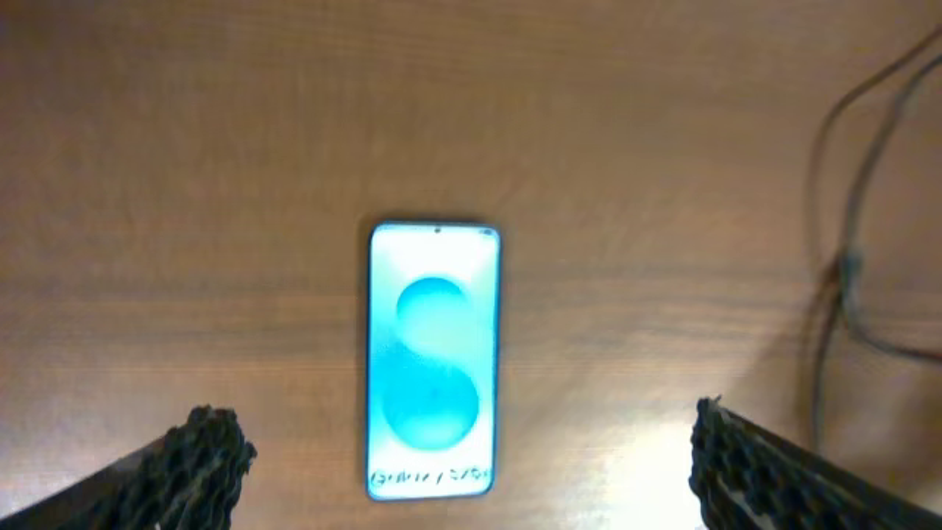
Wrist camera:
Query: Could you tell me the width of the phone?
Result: About 75 mm.
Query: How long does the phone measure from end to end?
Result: around 161 mm
